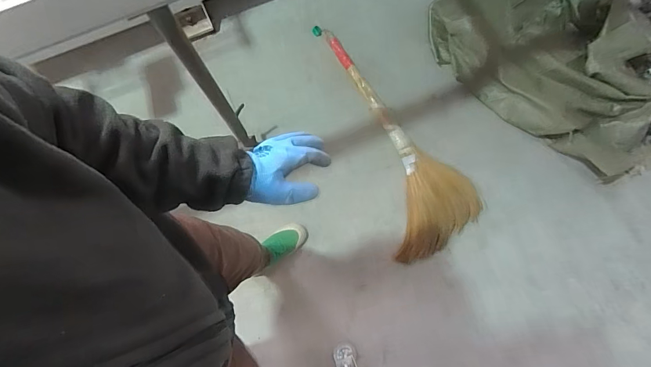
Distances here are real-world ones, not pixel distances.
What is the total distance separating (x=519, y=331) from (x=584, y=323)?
0.26 meters

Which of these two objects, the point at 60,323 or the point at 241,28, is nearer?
the point at 60,323

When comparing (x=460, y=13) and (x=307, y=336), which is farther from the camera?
(x=460, y=13)

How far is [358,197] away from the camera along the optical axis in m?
1.42

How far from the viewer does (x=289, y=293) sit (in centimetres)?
134.5

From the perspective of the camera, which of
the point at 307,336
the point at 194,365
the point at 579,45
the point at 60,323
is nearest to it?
the point at 60,323

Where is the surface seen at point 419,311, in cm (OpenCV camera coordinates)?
(35.0, 47.5, 132.8)

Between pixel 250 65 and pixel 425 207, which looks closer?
pixel 425 207

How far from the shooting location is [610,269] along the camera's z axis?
4.588ft

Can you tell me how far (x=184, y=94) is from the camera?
153.1 cm

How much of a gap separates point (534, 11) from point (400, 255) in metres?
1.20

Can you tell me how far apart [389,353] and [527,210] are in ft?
2.58

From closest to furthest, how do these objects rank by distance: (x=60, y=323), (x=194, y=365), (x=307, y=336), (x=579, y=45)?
(x=60, y=323) < (x=194, y=365) < (x=307, y=336) < (x=579, y=45)

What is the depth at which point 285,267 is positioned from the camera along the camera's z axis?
1358 millimetres

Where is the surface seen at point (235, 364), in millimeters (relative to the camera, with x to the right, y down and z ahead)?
(-175, 353, 699)

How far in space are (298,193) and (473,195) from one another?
1039 millimetres

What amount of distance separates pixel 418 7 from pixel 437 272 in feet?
3.76

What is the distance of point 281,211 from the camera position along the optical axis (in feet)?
4.55

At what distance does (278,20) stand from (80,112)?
53.32 inches

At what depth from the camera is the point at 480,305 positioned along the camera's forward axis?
4.302 feet

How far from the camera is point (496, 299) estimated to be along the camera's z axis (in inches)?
51.99

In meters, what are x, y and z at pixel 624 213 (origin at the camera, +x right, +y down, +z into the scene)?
(1.203, 0.123, 1.442)

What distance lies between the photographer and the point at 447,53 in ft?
5.04
